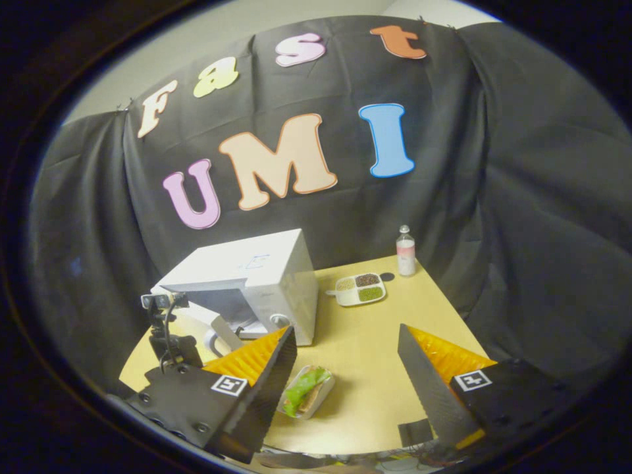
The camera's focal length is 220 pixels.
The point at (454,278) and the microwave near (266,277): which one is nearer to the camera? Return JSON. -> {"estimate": "microwave near (266,277)"}
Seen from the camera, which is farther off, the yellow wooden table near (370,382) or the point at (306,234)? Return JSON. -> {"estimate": "point at (306,234)"}
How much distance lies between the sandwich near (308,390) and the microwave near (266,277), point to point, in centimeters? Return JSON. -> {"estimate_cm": 25.1}
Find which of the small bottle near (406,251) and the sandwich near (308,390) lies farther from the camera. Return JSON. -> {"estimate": "small bottle"}
